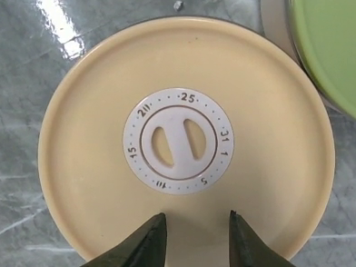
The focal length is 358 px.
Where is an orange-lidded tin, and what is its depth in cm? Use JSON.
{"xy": [184, 143], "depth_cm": 13.7}
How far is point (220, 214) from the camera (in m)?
0.144
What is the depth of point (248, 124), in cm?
13.4
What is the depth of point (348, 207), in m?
0.227
